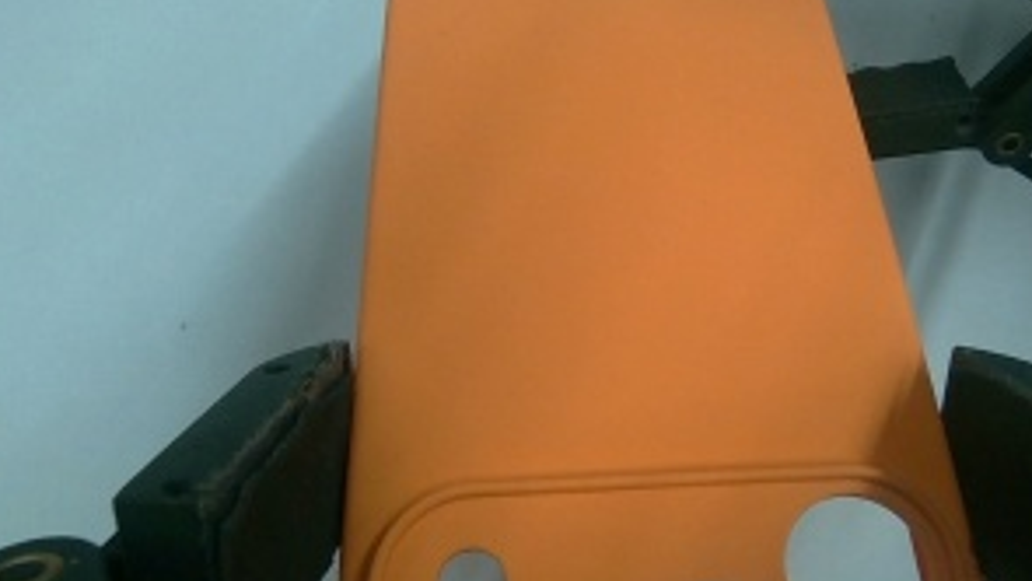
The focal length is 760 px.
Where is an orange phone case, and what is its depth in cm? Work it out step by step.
Position in the image: (645, 383)
Edges: (358, 339), (918, 339)
Apparent size = 918 - 358 = 560 px
True size ≈ 6.8 cm
Distance = focal length · true size / apparent size = 760 · 6.8 / 560 = 9.2 cm
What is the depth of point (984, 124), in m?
0.153
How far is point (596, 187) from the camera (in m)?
0.101
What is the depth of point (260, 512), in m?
0.070
